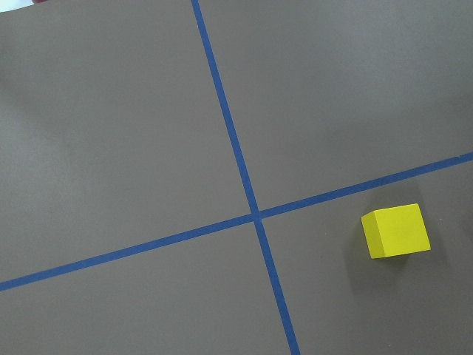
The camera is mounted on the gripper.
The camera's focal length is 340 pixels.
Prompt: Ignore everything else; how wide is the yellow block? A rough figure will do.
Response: 64 mm

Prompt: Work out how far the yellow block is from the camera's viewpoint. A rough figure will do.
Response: 371 mm

